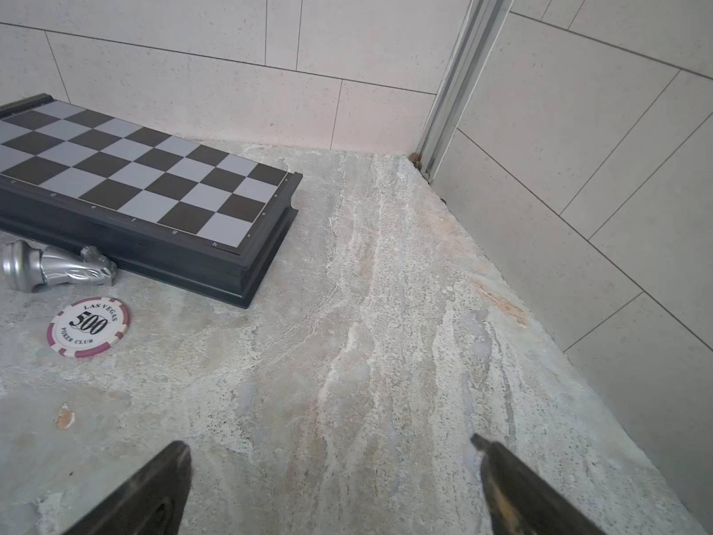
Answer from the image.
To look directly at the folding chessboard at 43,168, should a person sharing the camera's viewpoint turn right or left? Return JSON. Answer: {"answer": "left"}
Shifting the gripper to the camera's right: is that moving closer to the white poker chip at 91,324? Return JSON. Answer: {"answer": "no"}
